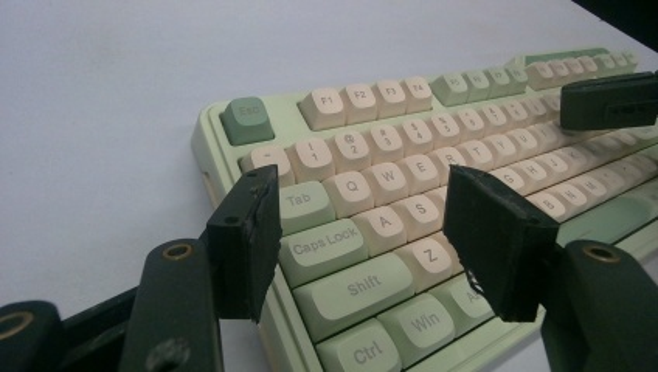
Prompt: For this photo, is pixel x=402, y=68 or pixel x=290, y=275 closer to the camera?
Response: Pixel x=290, y=275

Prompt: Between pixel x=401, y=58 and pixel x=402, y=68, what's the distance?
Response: Approximately 1.6 centimetres

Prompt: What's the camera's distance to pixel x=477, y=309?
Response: Approximately 11.7 centimetres

